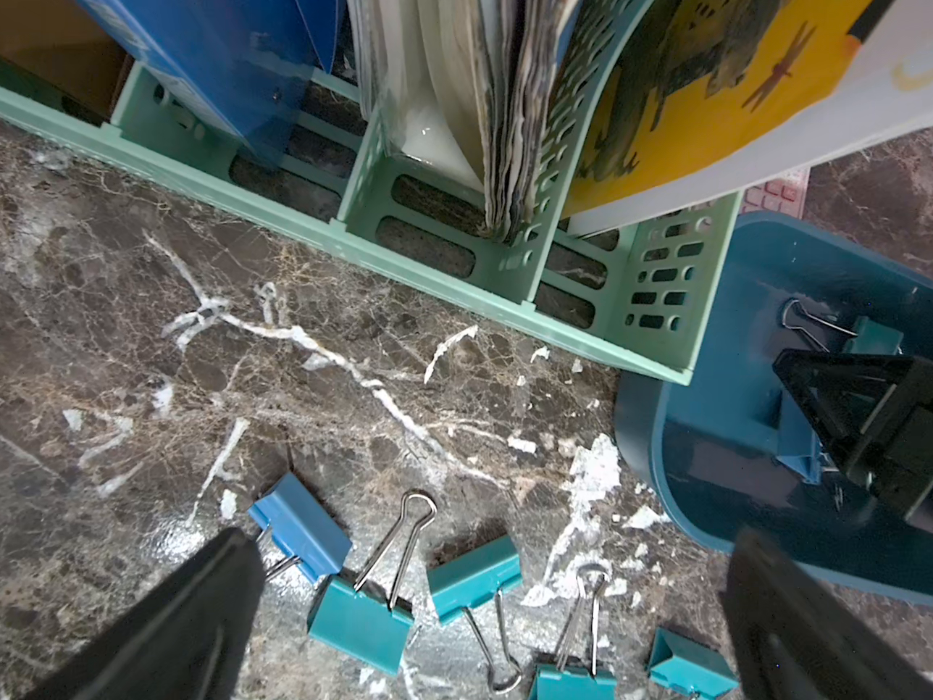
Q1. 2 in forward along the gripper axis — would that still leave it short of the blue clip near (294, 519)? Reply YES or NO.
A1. YES

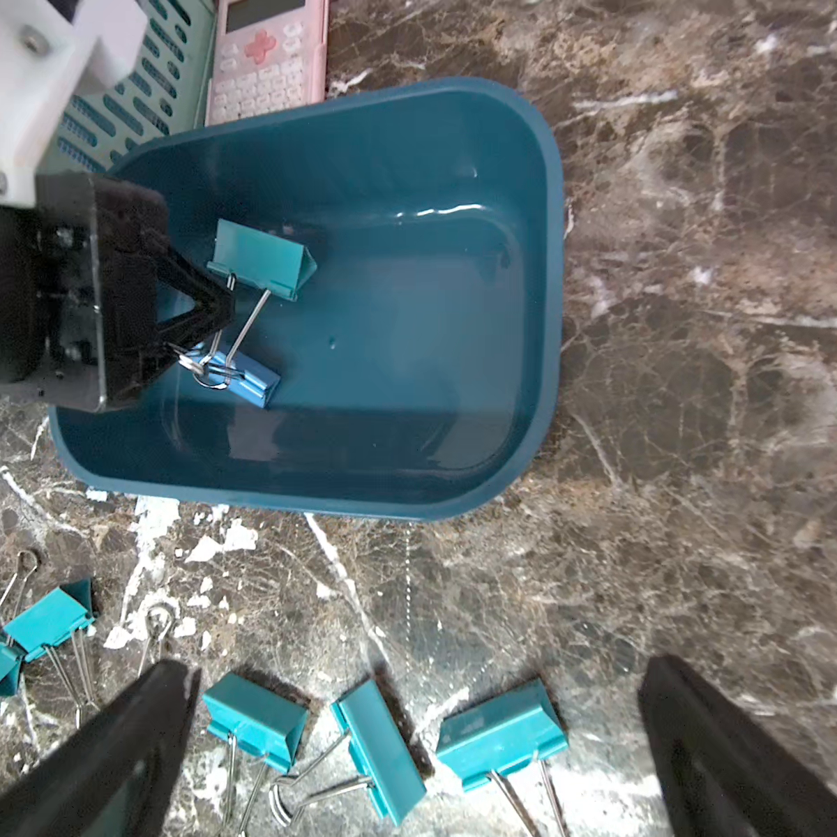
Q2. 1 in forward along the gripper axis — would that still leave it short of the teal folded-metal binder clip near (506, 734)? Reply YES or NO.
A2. YES

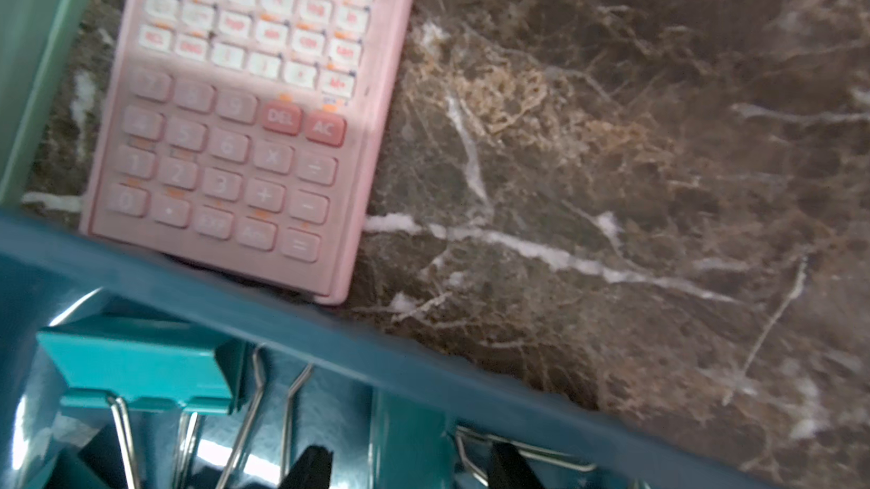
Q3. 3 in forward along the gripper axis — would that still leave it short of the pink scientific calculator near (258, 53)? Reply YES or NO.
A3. NO

